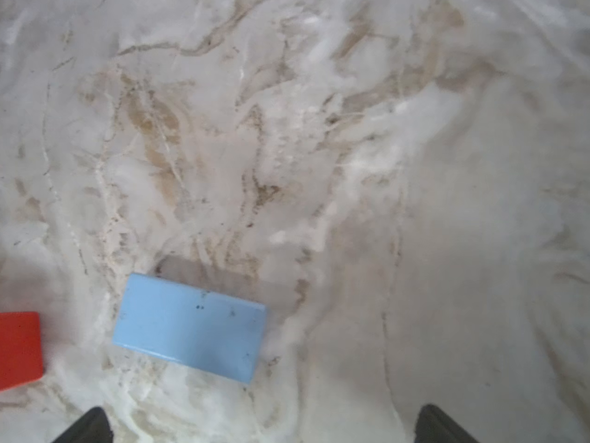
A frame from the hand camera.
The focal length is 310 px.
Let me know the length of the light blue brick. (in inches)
about 2.4 inches

